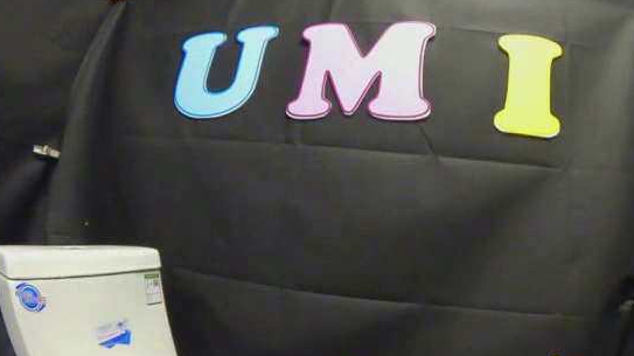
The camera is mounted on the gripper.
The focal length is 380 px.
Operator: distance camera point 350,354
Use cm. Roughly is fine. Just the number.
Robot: 77
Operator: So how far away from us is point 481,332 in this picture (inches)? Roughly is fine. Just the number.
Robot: 27
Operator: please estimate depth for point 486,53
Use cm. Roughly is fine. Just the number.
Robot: 80
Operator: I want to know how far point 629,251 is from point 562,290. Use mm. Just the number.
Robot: 185
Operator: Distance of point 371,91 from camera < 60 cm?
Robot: no
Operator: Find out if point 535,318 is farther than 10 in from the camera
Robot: yes
